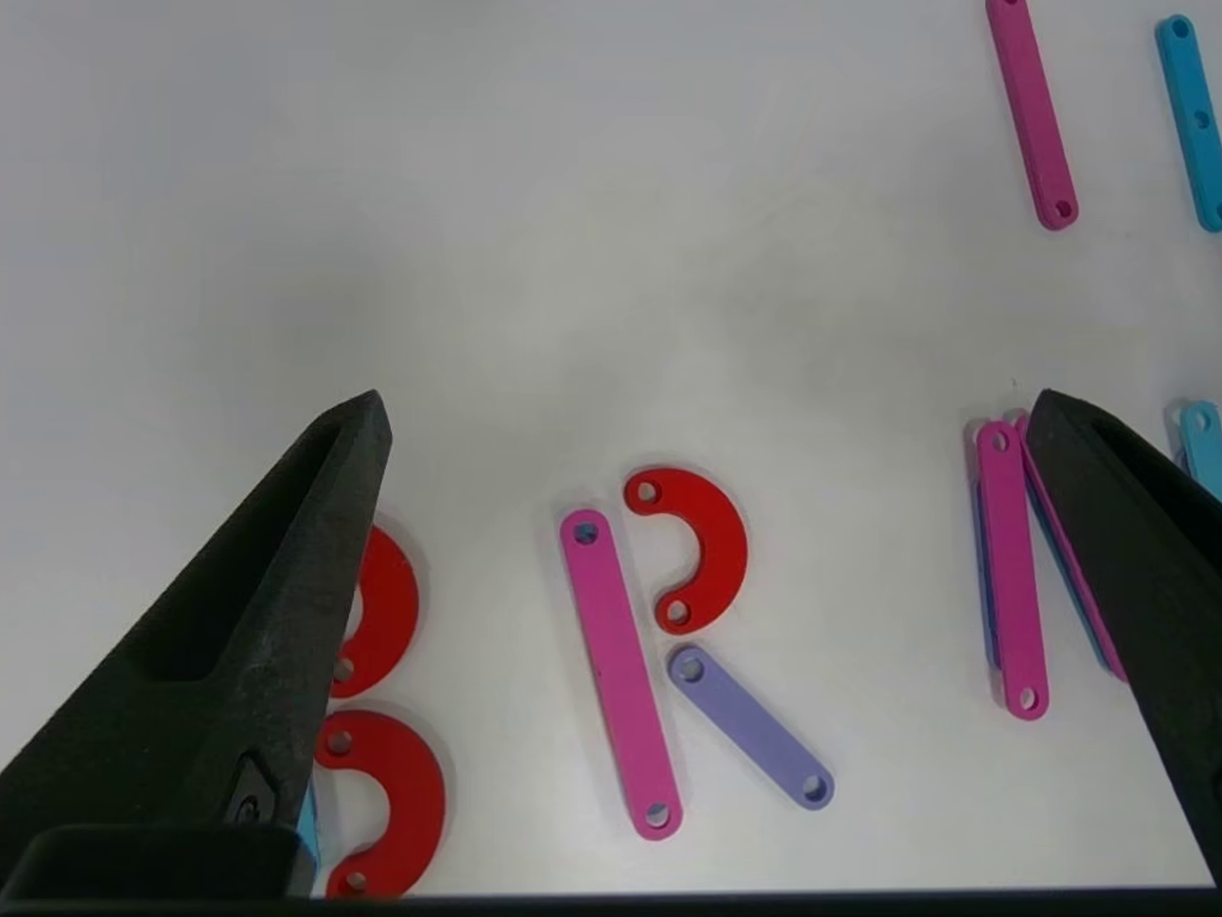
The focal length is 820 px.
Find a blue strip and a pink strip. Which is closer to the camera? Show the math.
Blue strip: pixel (1194, 116), depth ~ 42.3 cm
Pink strip: pixel (583, 533), depth ~ 33.3 cm
Depths: 33.3 < 42.3
Closer to the camera: pink strip
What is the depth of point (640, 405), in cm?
34.9
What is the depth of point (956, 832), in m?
0.35
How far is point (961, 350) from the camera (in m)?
0.38
